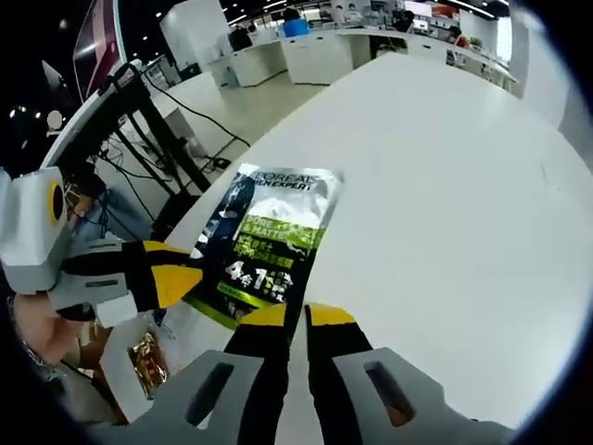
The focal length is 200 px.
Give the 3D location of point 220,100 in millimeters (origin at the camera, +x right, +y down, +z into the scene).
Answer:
(-693, -1043, 1408)

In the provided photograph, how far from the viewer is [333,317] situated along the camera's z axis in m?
0.085

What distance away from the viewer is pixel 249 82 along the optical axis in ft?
8.459

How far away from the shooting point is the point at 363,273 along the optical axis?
0.127 meters

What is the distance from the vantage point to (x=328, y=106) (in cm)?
26.6

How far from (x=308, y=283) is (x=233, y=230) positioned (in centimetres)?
8.5

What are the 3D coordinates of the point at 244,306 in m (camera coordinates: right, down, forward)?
(-0.041, 0.066, 0.132)

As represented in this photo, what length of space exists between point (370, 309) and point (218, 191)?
19.3cm

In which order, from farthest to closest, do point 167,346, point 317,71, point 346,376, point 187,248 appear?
point 317,71 → point 187,248 → point 167,346 → point 346,376

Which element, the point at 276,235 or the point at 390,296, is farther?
the point at 276,235

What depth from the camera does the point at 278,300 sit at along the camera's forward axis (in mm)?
130

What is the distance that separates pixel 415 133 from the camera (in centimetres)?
19.3

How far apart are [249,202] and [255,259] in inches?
2.37

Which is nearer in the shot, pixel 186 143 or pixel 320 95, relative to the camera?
pixel 320 95

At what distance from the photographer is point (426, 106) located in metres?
0.226

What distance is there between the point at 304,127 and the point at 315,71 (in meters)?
2.443

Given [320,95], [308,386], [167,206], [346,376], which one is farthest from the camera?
[167,206]

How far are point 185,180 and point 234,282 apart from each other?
1.674m

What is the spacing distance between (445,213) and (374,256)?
3.03 inches

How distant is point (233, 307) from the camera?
13.3 centimetres

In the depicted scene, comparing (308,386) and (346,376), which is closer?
(346,376)

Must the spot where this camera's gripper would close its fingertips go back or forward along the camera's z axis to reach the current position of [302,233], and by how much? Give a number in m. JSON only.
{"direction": "forward", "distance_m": 0.028}

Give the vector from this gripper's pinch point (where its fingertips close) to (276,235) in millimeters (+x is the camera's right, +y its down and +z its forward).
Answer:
(-29, -41, 32)

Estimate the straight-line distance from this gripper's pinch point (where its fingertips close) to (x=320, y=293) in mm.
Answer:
5

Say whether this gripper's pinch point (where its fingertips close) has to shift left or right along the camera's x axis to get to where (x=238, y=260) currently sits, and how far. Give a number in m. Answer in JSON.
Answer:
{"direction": "left", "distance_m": 0.061}

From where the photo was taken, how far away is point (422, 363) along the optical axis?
0.265 ft

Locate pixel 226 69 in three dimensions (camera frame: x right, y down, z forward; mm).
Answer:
(-1274, -2633, 2564)
